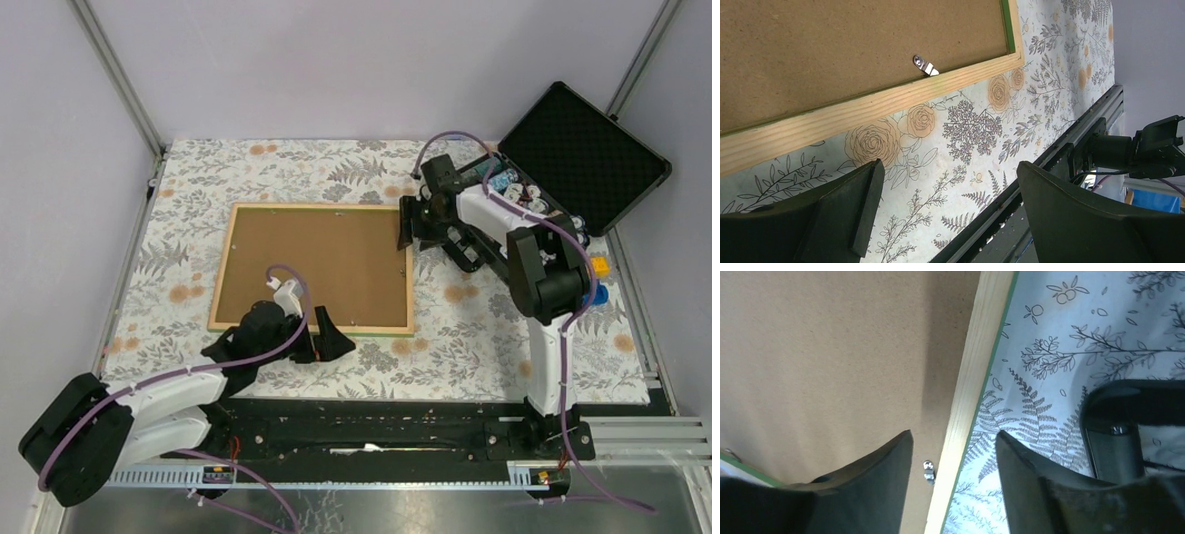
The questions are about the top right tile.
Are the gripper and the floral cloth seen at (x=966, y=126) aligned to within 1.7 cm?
no
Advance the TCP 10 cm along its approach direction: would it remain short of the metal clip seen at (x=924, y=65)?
no
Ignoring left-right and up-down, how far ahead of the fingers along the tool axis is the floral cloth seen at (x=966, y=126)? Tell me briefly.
That'd be 6.5 cm.
